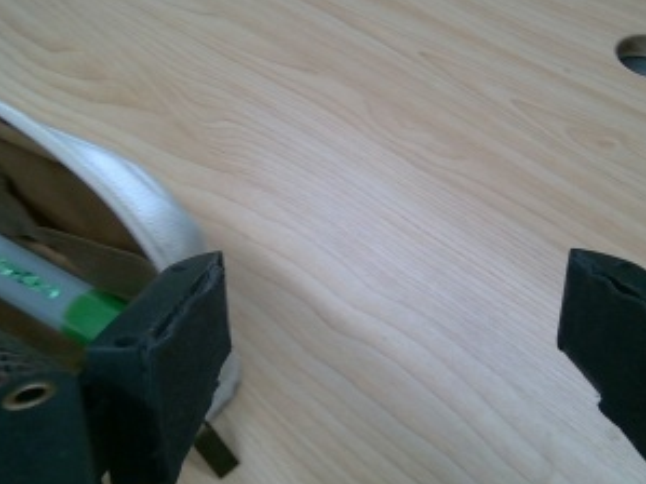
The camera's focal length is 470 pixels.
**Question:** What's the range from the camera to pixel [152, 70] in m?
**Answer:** 0.339 m

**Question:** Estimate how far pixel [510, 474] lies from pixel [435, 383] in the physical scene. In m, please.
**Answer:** 0.044 m

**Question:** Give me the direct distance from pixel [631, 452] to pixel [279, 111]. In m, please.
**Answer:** 0.257 m

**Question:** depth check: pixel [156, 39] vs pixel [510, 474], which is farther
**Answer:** pixel [156, 39]

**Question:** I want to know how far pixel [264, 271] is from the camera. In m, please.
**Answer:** 0.238 m

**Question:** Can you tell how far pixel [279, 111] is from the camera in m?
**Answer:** 0.303 m

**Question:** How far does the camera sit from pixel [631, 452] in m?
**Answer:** 0.176 m

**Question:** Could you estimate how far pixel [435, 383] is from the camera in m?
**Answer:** 0.199 m

